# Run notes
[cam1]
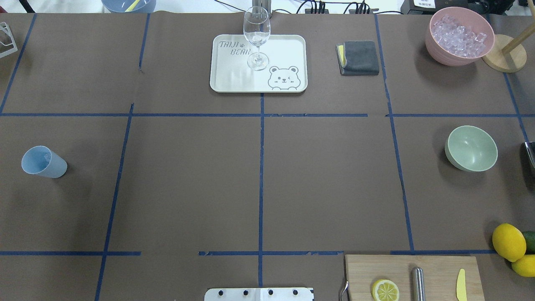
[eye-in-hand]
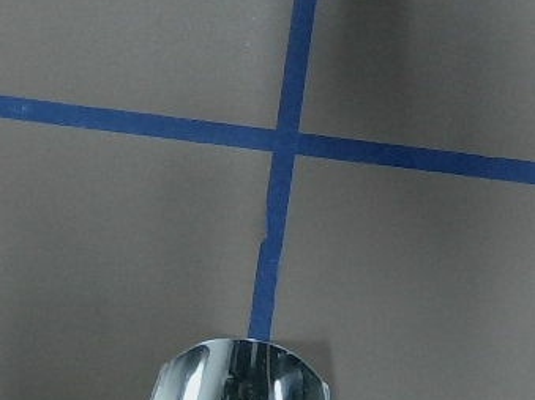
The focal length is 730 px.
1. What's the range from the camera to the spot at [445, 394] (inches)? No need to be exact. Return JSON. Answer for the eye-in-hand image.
{"answer_in": 13}
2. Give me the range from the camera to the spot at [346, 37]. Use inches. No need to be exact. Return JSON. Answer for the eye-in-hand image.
{"answer_in": 13}
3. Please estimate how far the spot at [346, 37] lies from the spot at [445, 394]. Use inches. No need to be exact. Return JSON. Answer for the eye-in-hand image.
{"answer_in": 7}
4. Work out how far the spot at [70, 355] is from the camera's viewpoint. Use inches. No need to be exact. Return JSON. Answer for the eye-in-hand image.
{"answer_in": 13}
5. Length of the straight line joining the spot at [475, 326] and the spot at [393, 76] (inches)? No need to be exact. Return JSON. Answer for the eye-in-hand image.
{"answer_in": 5}
